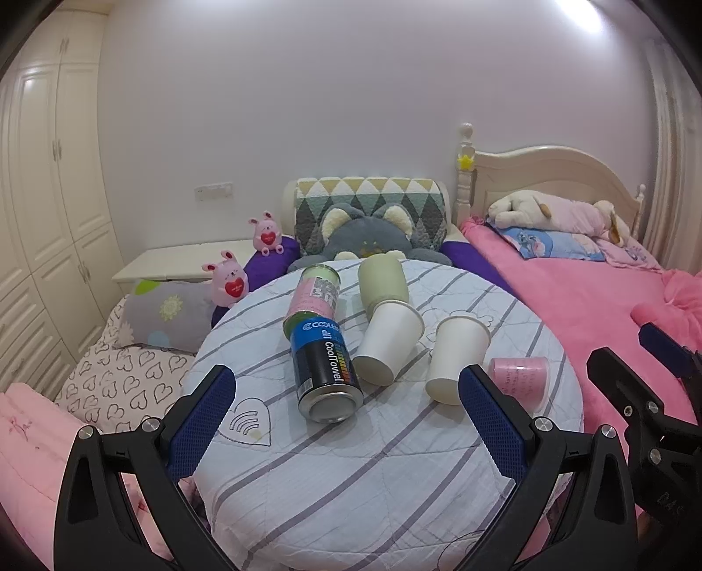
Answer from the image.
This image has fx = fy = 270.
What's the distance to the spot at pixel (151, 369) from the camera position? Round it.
Looking through the camera, the spot at pixel (151, 369) is about 32 in away.
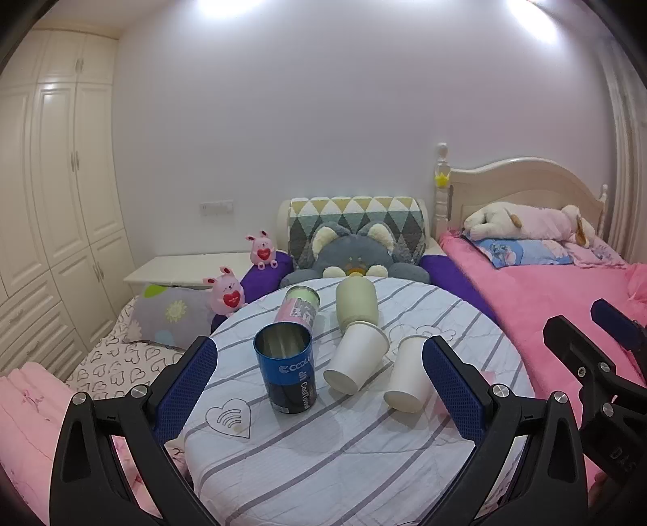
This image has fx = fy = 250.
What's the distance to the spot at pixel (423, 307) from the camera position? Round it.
Looking through the camera, the spot at pixel (423, 307) is about 18 in away.
